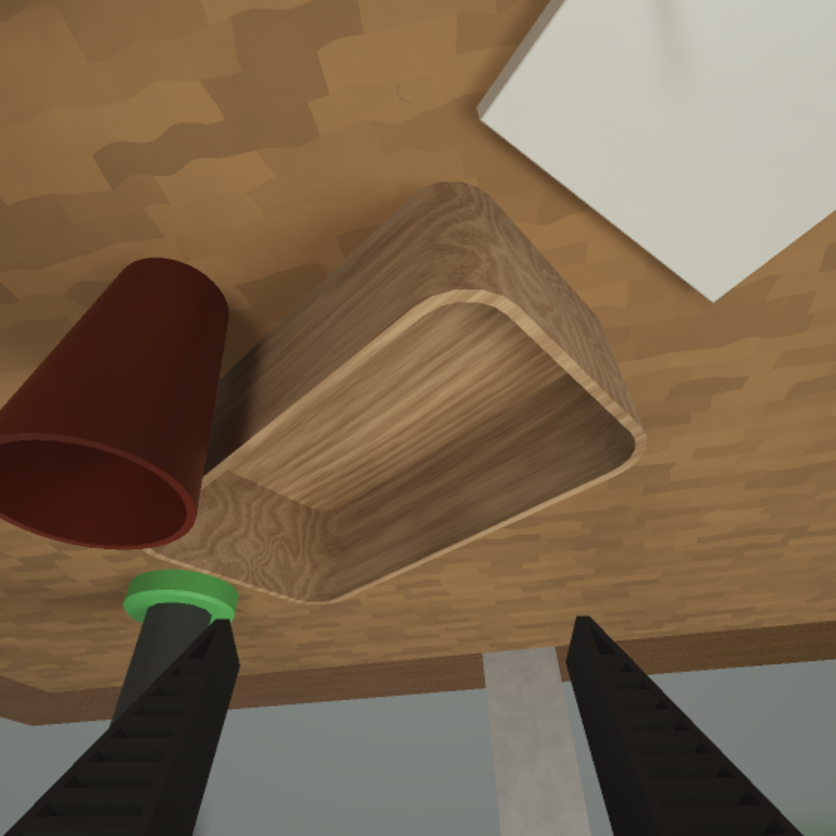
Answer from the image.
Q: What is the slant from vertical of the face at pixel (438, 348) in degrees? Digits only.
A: 90
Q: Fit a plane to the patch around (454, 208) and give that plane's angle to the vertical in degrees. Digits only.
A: 0
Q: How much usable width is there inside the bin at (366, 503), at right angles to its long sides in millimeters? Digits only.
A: 115
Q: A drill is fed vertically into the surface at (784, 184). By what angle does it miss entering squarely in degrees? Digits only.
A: 0
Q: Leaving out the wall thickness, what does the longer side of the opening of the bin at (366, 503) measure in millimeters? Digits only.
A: 216
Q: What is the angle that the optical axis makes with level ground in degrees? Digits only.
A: 41
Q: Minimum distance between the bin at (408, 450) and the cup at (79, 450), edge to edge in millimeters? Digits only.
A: 9
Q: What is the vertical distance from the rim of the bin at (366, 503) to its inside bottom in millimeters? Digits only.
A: 64
